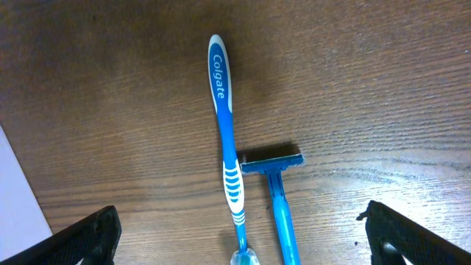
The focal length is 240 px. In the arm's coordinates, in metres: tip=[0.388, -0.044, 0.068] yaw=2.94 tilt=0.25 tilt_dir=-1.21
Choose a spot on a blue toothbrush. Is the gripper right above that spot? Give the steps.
Blue toothbrush: pixel (216, 76)
Where the gripper would land: (247, 163)
Gap right in the image ≈ -0.019 m
Gap up in the image ≈ 0.055 m
Image right, in the arm's axes = (cos(yaw), sin(yaw)) = (cos(2.94), sin(2.94)) = (-0.980, 0.200)
Image up, in the arm's axes = (-sin(yaw), cos(yaw)) = (-0.200, -0.980)
Move = gap right × image right + gap up × image up = -0.019 × (-0.980, 0.200) + 0.055 × (-0.200, -0.980) = (0.008, -0.058) m
Target = tip + move = (0.388, -0.044) + (0.008, -0.058) = (0.396, -0.102) m
Length of the move = √(0.008² + (-0.058)²) = 0.059 m
Lined up (within 0.02 m)? 0.059 ≥ 0.02, so no
